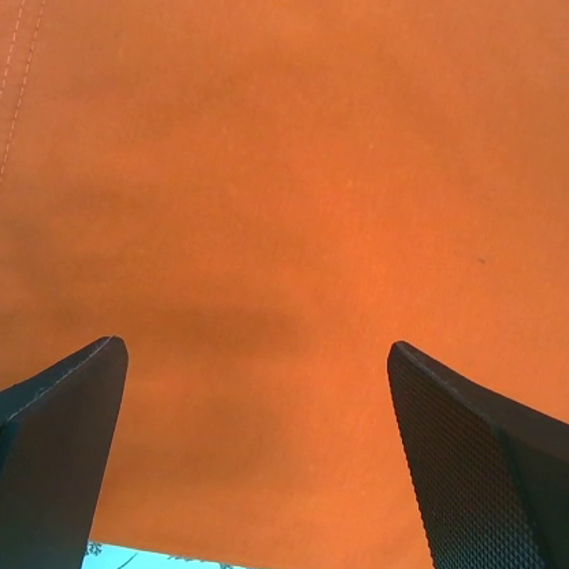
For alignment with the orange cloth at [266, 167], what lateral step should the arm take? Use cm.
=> Right by 0.4 centimetres.
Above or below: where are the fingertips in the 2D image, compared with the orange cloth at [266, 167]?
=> Below.
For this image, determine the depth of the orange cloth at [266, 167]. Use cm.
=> ~19.7 centimetres.
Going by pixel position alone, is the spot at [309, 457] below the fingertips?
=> Yes.
